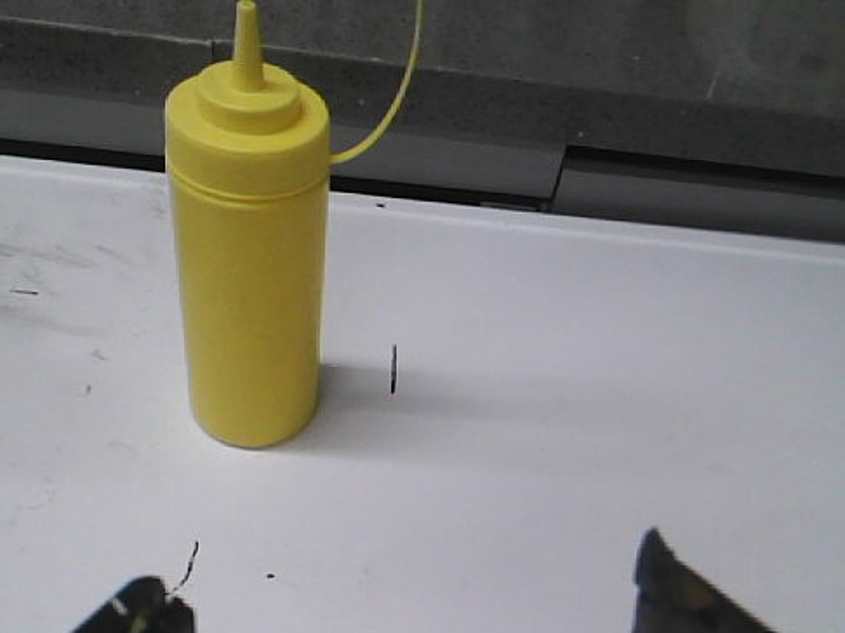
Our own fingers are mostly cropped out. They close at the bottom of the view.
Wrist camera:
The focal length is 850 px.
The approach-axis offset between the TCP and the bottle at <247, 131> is 9 inches.
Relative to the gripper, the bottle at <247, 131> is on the left.
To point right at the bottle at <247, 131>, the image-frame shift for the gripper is up.
